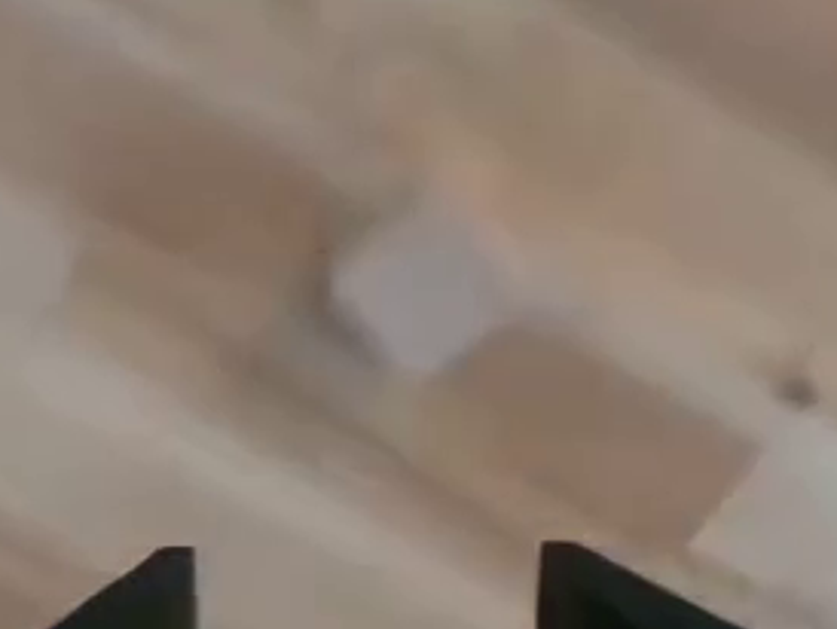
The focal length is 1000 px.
Q: I need the width of the plain wood cube. A rough figure will do.
A: 4 centimeters
Q: From the camera, how far is the plain wood cube?
(a) 6 centimeters
(b) 23 centimeters
(c) 12 centimeters
A: b
